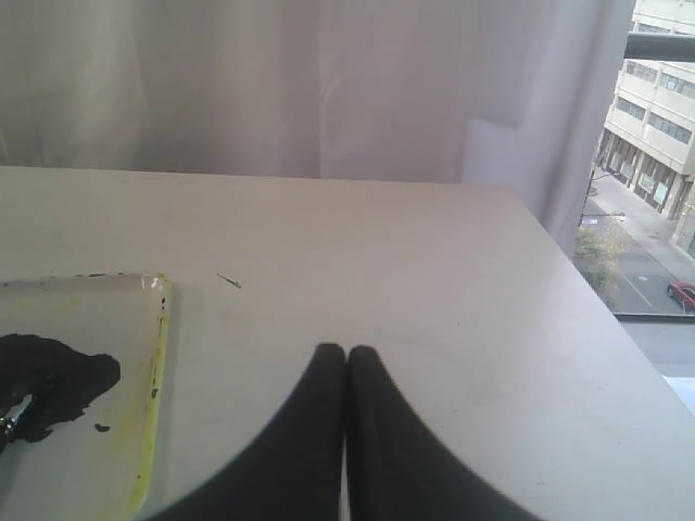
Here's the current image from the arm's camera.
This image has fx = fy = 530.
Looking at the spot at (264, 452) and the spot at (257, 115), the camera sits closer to the spot at (264, 452).
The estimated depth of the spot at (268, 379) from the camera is 39.3 cm.
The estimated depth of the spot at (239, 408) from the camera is 36.7 cm.
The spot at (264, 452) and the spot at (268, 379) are 33.5 cm apart.
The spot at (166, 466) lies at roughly 32.5 cm from the camera.
